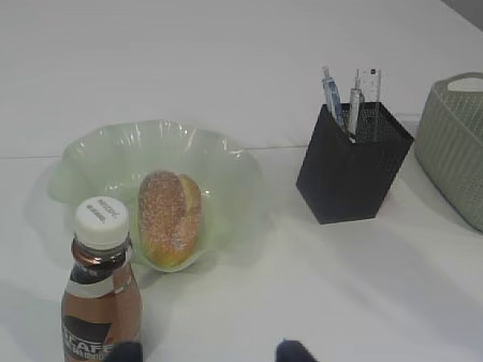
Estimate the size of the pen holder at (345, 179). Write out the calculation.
Actual size ≈ 13.3 cm
Edge pixels: (334, 221), (374, 103)
Size in pixels = √((374 - 334)² + (221 - 103)²) = 125 px
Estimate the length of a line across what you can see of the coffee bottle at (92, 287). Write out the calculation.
Actual size ≈ 4.7 cm
Edge pixels: (67, 287), (137, 287)
Size in pixels = 137 - 67 = 70 px
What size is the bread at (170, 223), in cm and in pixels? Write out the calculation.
Actual size ≈ 9.3 cm
Edge pixels: (170, 172), (170, 266)
Size in pixels = 266 - 172 = 94 px
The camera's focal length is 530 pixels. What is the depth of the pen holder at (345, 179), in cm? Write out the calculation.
Distance from the camera = focal length × actual size / size in pixels = 530 × 13.3 / 125 = 56.4 cm
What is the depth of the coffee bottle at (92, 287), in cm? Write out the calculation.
Distance from the camera = focal length × actual size / size in pixels = 530 × 4.7 / 70 = 35.6 cm
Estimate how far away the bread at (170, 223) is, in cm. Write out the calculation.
Distance from the camera = focal length × actual size / size in pixels = 530 × 9.3 / 94 = 52.4 cm
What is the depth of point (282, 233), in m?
0.567
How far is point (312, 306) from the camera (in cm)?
49.9
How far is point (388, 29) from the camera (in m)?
1.009
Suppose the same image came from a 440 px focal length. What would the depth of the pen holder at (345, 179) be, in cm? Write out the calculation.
Distance from the camera = focal length × actual size / size in pixels = 440 × 13.3 / 125 = 46.8 cm
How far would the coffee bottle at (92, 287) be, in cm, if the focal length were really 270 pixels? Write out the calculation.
Distance from the camera = focal length × actual size / size in pixels = 270 × 4.7 / 70 = 18.1 cm
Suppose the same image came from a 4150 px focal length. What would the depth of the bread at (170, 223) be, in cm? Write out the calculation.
Distance from the camera = focal length × actual size / size in pixels = 4150 × 9.3 / 94 = 410.6 cm
